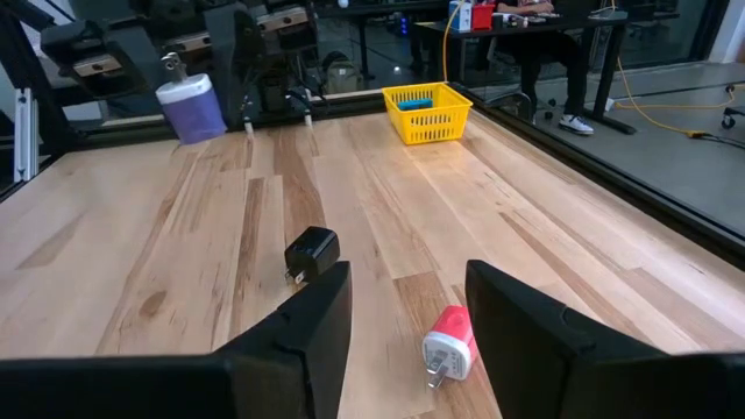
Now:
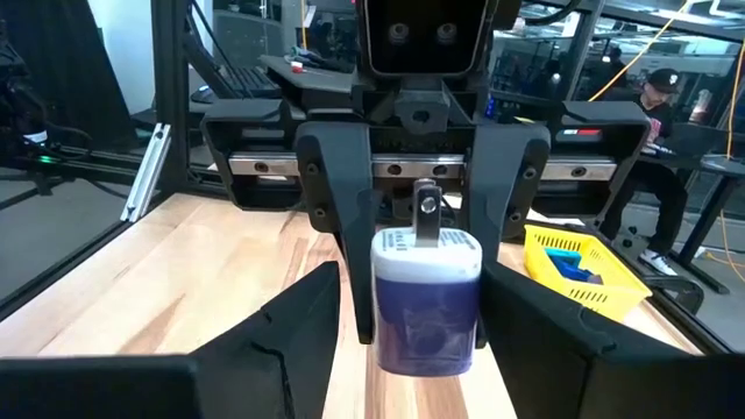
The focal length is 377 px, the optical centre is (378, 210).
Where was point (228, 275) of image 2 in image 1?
[126, 190]
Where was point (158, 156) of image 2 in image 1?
[30, 119]
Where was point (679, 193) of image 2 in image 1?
[580, 57]
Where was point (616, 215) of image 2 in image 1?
[531, 92]
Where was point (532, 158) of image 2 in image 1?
moved
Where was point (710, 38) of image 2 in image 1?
out of view
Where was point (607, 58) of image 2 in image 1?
out of view
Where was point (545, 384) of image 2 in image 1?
on the gripper
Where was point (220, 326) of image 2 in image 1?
[122, 219]
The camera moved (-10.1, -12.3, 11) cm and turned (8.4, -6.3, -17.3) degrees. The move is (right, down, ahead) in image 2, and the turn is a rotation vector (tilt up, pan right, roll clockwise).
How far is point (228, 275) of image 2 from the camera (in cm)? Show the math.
In image 1: (126, 190)
Lens distortion: small
Without the rotation = (126, 190) rotated by (-8.4, 6.3, 17.3) degrees = (192, 181)
Disparity in y = 181 - 275 = -94 px
Pixels from centre = 181 - 210 = -29 px
Depth = (focal length · move down - pixels from centre · move ahead) / disparity = (377 · (-12.3) - (-29) · 11) / (-94) = (-4637.1 - (-319)) / (-94) = -4318.1 / (-94) = 45.9 cm
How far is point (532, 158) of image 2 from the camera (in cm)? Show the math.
In image 1: it moved, so can't triangulate
Depth by eye ≈ 15.0 cm
